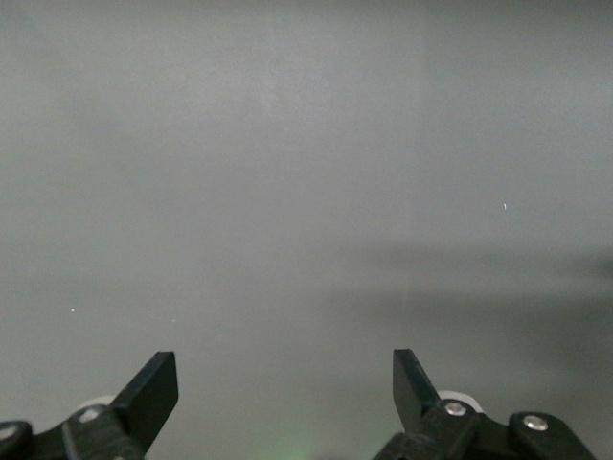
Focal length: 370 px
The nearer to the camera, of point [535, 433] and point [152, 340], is point [535, 433].
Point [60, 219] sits 606 mm from the camera.
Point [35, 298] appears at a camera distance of 645 mm.
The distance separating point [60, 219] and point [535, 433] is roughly 698 mm.
